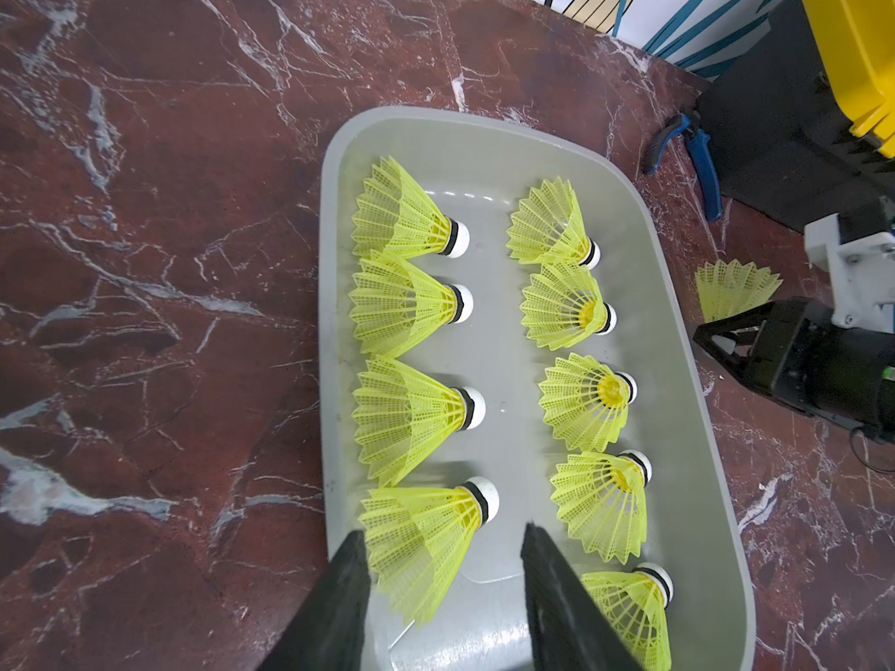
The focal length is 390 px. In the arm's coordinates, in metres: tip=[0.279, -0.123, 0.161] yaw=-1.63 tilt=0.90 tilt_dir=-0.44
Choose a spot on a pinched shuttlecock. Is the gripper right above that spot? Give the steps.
Pinched shuttlecock: pixel (421, 524)
Where the gripper would land: (345, 508)
Offset right in the picture ≈ 0.030 m
Offset up in the picture ≈ -0.005 m
Picture right, in the arm's axes = (cos(yaw), sin(yaw)) = (cos(-1.63), sin(-1.63)) = (-0.059, -0.998)
Picture up, in the arm's axes = (-sin(yaw), cos(yaw)) = (0.998, -0.059)
Move = offset right × picture right + offset up × picture up = 0.030 × (-0.059, -0.998) + (-0.005) × (0.998, -0.059) = (-0.007, -0.030) m
New position = tip + move = (0.279, -0.123) + (-0.007, -0.030) = (0.272, -0.153) m
Distance to move = √((-0.007)² + (-0.030)²) = 0.031 m
Lined up (within 0.02 m)? 0.031 ≥ 0.02, so no
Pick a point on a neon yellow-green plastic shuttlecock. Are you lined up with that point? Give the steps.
Neon yellow-green plastic shuttlecock: pixel (597, 481)
Where the gripper would land: (345, 508)
Offset right in the picture ≈ 0.177 m
Offset up in the picture ≈ 0.010 m
Picture right, in the arm's axes = (cos(yaw), sin(yaw)) = (cos(-1.63), sin(-1.63)) = (-0.059, -0.998)
Picture up, in the arm's axes = (-sin(yaw), cos(yaw)) = (0.998, -0.059)
Move = offset right × picture right + offset up × picture up = 0.177 × (-0.059, -0.998) + 0.010 × (0.998, -0.059) = (0.000, -0.177) m
New position = tip + move = (0.279, -0.123) + (0.000, -0.177) = (0.279, -0.300) m
Distance to move = √(0.000² + (-0.177)²) = 0.177 m
Lined up (within 0.02 m)? 0.177 ≥ 0.02, so no
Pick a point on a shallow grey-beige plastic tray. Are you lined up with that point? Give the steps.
Shallow grey-beige plastic tray: pixel (471, 159)
Where the gripper would land: (345, 508)
Offset right in the picture ≈ 0.070 m
Offset up in the picture ≈ 0.220 m
Picture right, in the arm's axes = (cos(yaw), sin(yaw)) = (cos(-1.63), sin(-1.63)) = (-0.059, -0.998)
Picture up, in the arm's axes = (-sin(yaw), cos(yaw)) = (0.998, -0.059)
Move = offset right × picture right + offset up × picture up = 0.070 × (-0.059, -0.998) + 0.220 × (0.998, -0.059) = (0.215, -0.083) m
New position = tip + move = (0.279, -0.123) + (0.215, -0.083) = (0.494, -0.206) m
Distance to move = √(0.215² + (-0.083)²) = 0.230 m
Lined up (within 0.02 m)? 0.230 ≥ 0.02, so no
